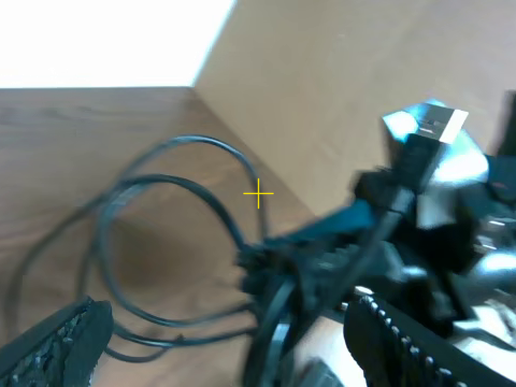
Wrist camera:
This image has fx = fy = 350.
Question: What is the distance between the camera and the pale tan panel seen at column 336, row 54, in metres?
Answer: ~0.831 m.

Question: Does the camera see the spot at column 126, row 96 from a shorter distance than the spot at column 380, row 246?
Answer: No.

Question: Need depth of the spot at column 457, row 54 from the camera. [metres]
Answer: ~0.720 m.

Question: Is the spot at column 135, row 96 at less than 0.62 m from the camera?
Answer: No.

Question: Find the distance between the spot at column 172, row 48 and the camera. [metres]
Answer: ~0.883 m.

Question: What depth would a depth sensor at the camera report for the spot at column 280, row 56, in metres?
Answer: ~0.896 m.

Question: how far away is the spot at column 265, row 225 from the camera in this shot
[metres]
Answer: ~0.782 m.

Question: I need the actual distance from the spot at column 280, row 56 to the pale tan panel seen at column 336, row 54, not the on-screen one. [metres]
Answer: ~0.144 m.

